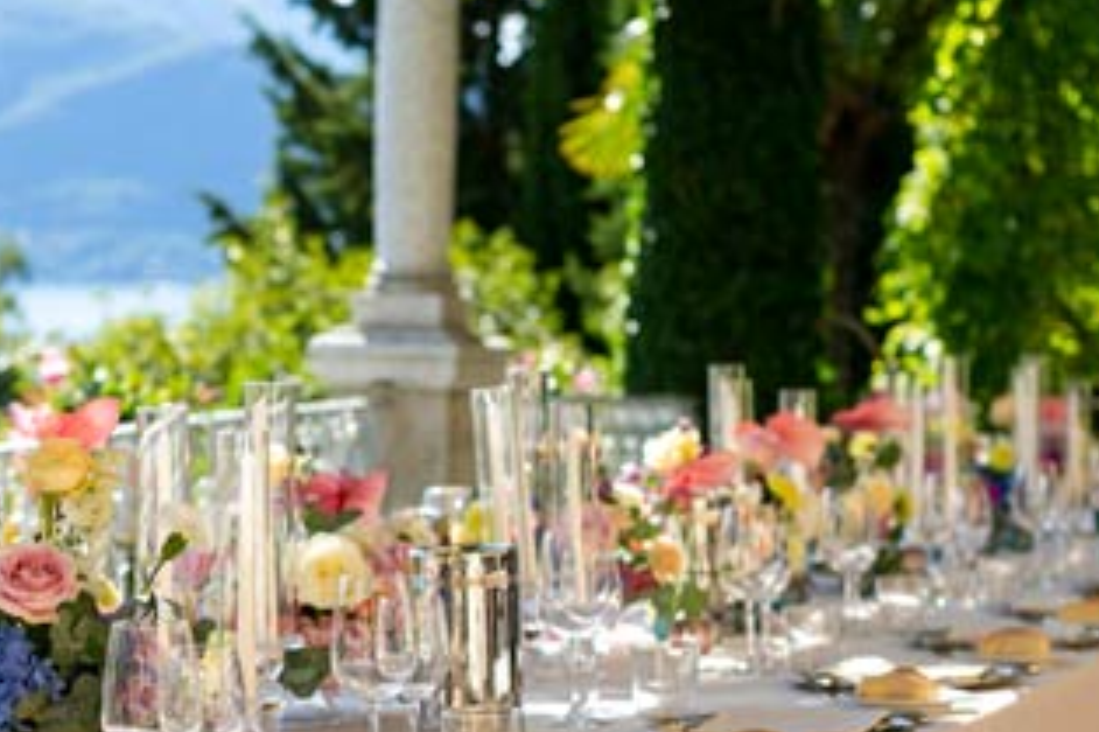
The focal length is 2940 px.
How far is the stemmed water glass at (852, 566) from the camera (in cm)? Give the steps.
Edge pixels: (854, 481), (847, 636)
True size ≈ 24.8 cm
Size in pixels = sqrt((854 - 847)^2 + (636 - 481)^2) = 155 px
Distance from the camera = focal length * true size / size in pixels = 2940 * 24.8 / 155 = 470.4 cm
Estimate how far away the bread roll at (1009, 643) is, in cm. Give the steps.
Edge pixels: (977, 641), (1052, 648)
True size ≈ 10.9 cm
Size in pixels = sqrt((1052 - 977)^2 + (648 - 641)^2) = 75 px
Distance from the camera = focal length * true size / size in pixels = 2940 * 10.9 / 75 = 427.3 cm
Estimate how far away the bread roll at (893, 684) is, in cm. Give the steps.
Edge pixels: (857, 686), (941, 688)
True size ≈ 10.7 cm
Size in pixels = sqrt((941 - 857)^2 + (688 - 686)^2) = 84 px
Distance from the camera = focal length * true size / size in pixels = 2940 * 10.7 / 84 = 374.5 cm
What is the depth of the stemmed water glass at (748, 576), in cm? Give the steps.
Edge pixels: (745, 485), (760, 667)
True size ≈ 25.4 cm
Size in pixels = sqrt((760 - 745)^2 + (667 - 485)^2) = 183 px
Distance from the camera = focal length * true size / size in pixels = 2940 * 25.4 / 183 = 408.1 cm
